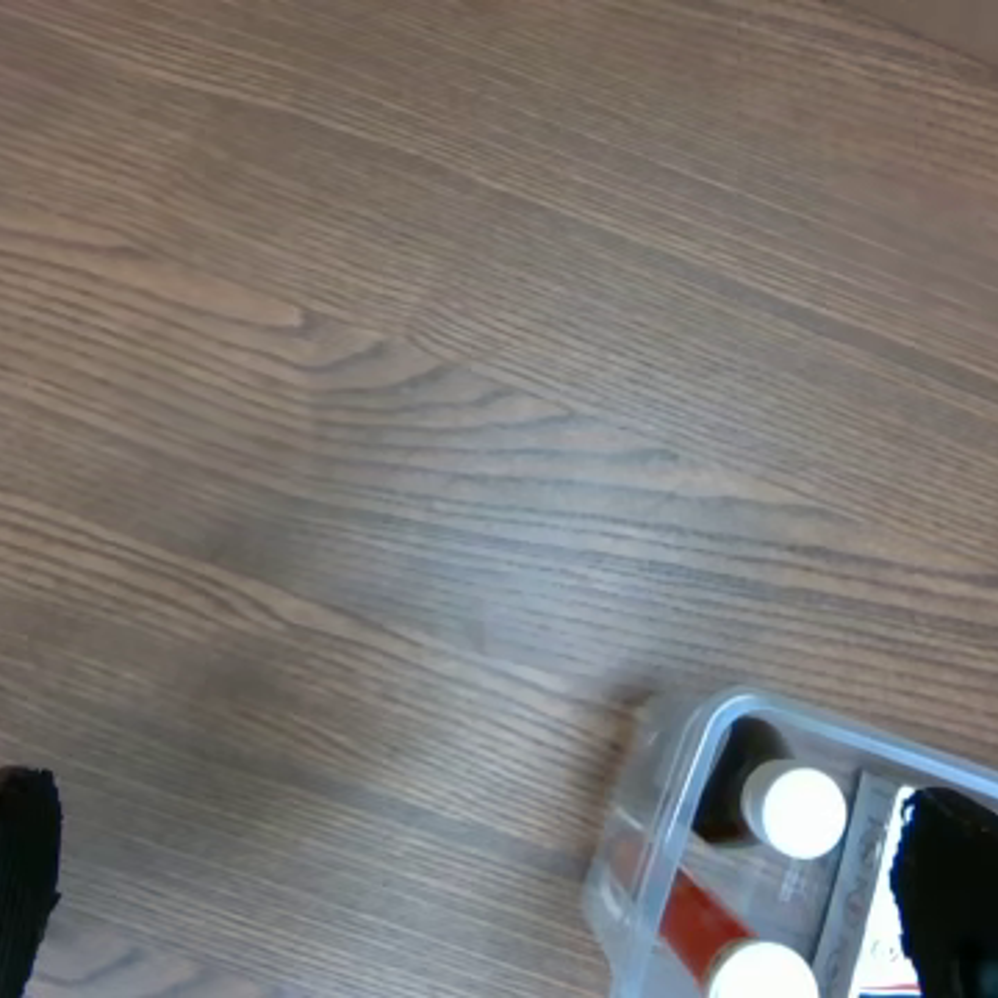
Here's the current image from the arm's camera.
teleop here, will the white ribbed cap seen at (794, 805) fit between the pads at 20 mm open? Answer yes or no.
No
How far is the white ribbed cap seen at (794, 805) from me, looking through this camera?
About 302 mm
